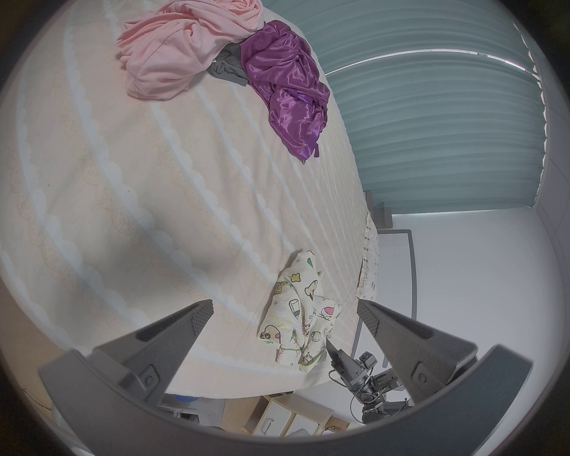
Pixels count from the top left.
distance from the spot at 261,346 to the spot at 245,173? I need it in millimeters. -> 299
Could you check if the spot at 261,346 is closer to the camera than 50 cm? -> Yes.
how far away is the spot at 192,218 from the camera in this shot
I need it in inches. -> 6.4
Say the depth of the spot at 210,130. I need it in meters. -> 0.178
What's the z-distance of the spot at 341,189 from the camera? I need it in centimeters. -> 68.0
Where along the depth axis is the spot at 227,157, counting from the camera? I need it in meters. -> 0.203
